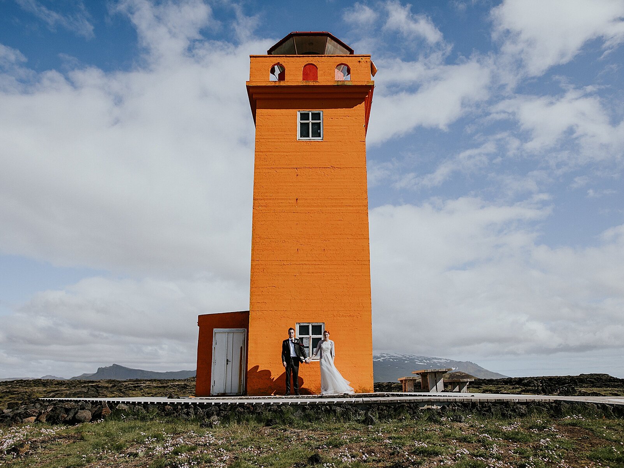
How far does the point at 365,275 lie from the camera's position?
52.7 feet

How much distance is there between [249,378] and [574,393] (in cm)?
1179

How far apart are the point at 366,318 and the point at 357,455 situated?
7755 mm

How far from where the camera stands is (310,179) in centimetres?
1697

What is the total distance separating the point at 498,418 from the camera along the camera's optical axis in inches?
407

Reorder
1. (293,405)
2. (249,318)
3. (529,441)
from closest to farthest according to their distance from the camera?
(529,441) < (293,405) < (249,318)

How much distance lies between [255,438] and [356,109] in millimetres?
12490

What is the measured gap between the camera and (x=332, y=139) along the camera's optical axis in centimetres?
1741

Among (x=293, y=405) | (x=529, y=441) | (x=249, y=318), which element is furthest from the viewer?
(x=249, y=318)

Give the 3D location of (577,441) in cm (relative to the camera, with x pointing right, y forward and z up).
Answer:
(473, 840, -370)

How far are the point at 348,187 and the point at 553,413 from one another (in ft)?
31.3

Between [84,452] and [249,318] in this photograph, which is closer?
[84,452]

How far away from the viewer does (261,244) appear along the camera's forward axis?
53.6ft

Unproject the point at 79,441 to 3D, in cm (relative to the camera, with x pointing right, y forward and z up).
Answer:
(-504, 994, -449)

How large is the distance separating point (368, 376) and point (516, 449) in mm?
7385

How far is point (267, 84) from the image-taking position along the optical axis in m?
17.5

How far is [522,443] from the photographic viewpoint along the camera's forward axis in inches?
332

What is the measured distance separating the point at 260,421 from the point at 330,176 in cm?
922

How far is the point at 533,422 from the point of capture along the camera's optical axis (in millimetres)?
9734

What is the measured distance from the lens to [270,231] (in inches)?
648

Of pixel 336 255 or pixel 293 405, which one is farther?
pixel 336 255

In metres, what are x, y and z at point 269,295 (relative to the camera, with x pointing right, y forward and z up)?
(-1.47, 15.88, -2.09)
